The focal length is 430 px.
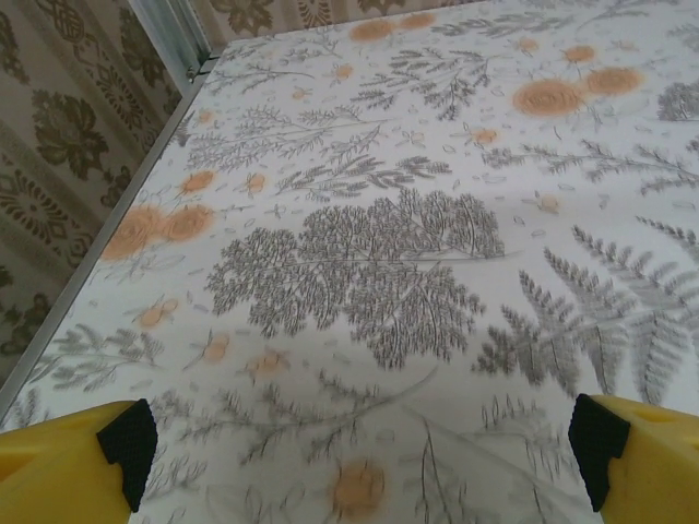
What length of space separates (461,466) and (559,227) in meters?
0.123

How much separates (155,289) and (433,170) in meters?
0.172

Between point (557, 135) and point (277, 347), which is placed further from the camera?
point (557, 135)

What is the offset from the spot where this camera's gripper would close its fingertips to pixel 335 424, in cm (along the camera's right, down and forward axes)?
(-0.9, 3.1, 7.7)

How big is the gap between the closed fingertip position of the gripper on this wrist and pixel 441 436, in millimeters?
80

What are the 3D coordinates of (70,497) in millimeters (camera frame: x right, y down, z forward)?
(-46, 39, 69)

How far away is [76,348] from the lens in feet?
0.730

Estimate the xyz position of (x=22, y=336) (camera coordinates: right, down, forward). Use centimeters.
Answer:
(-23.2, 5.2, 29.5)

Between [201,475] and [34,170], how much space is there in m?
0.269

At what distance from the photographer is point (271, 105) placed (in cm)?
33.2

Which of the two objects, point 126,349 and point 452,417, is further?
point 126,349

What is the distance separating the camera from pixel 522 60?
0.301m

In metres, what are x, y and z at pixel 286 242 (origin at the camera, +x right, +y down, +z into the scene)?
(-0.037, -0.011, 0.238)

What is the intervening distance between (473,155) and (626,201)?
0.084 meters

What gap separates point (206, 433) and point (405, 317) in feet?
0.327

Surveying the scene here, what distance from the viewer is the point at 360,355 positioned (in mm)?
187

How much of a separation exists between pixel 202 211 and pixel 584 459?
0.244 m

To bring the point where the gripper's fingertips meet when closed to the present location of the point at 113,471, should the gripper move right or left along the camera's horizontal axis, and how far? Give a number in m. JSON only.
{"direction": "left", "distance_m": 0.048}

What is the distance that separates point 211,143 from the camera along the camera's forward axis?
1.038ft

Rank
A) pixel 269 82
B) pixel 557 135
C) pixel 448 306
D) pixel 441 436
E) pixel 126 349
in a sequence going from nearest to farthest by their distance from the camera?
pixel 441 436, pixel 448 306, pixel 126 349, pixel 557 135, pixel 269 82

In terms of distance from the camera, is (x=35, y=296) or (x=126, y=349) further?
(x=35, y=296)

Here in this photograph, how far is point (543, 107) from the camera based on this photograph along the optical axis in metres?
0.264

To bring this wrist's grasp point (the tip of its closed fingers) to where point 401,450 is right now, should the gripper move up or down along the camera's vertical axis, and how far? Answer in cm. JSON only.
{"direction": "down", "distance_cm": 3.7}

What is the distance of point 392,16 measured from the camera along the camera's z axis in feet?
1.262

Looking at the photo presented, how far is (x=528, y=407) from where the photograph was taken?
0.160 metres

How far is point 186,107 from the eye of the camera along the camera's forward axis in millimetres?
394

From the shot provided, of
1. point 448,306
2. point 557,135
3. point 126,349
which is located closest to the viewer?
point 448,306
